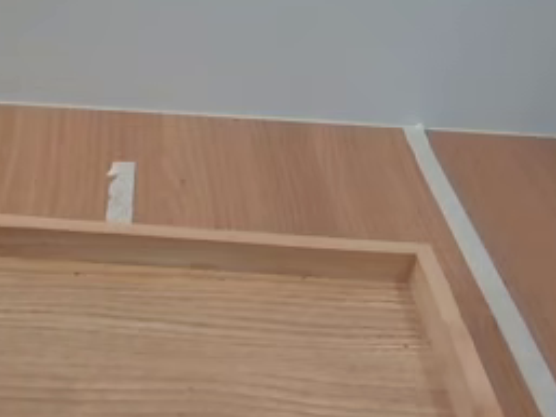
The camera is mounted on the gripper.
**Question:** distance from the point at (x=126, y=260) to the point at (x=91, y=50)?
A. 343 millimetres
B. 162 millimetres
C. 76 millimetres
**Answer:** B.

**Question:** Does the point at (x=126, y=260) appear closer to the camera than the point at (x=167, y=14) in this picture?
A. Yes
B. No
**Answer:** A.

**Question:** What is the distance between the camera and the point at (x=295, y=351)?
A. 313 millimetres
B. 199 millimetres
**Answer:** A.

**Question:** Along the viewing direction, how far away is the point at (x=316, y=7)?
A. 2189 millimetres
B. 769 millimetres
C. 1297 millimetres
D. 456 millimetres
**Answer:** D.

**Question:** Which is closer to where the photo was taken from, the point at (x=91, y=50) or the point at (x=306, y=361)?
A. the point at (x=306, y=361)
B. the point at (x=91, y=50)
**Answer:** A.

